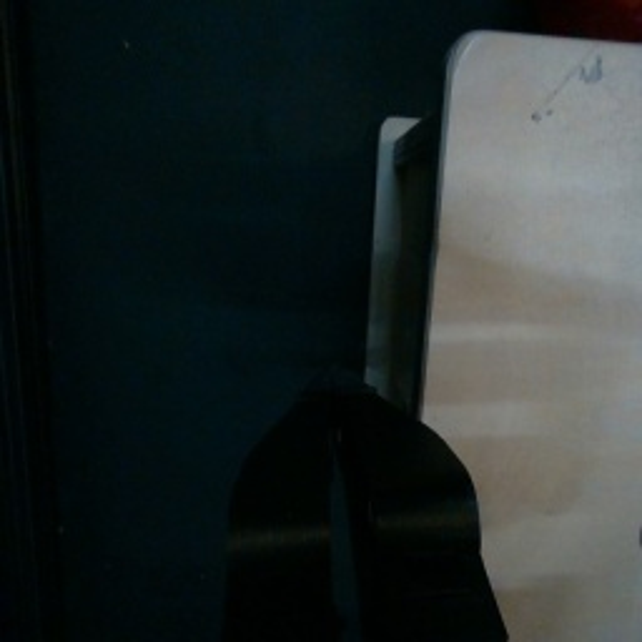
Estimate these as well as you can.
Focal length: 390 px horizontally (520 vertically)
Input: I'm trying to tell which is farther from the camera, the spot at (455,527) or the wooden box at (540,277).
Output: the wooden box at (540,277)
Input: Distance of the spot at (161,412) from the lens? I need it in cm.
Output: 23.1 centimeters
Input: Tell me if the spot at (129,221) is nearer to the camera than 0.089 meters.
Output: no
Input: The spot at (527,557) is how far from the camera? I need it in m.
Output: 0.127 meters
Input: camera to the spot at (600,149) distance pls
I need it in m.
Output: 0.106 meters
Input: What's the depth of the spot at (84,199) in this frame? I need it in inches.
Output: 8.2 inches
